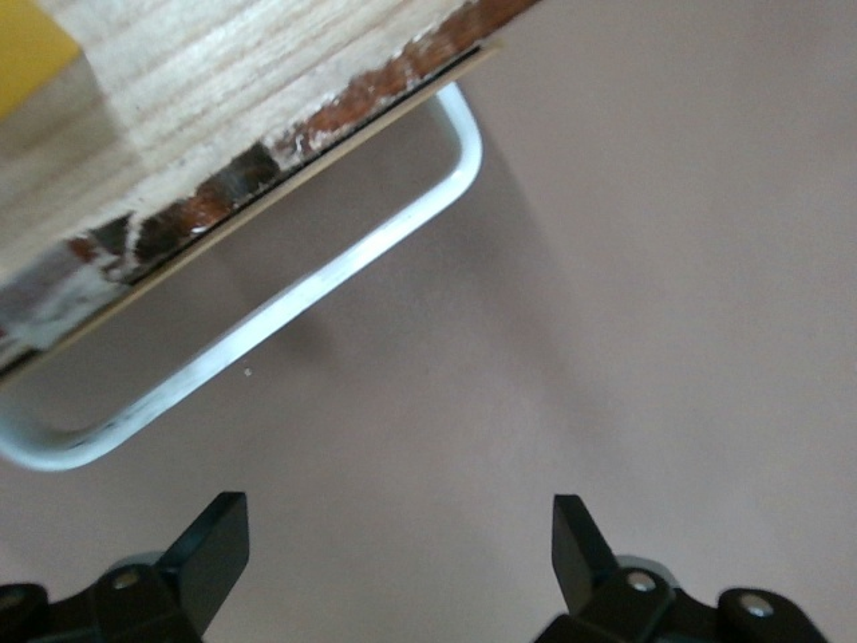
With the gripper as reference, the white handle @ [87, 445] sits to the left.
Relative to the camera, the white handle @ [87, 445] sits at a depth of 0.16 meters.
